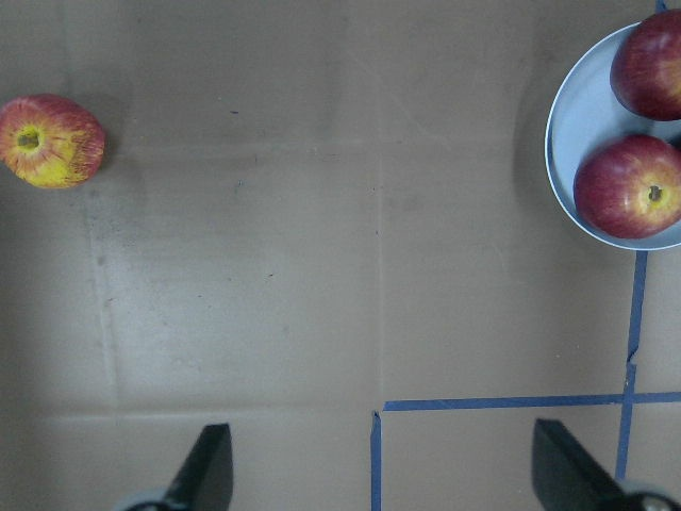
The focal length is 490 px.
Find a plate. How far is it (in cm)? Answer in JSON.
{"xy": [587, 116], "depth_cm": 40.4}
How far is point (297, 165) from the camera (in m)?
0.42
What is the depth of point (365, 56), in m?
0.40
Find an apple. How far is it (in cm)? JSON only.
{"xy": [50, 137], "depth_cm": 35.1}
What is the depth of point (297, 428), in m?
0.46
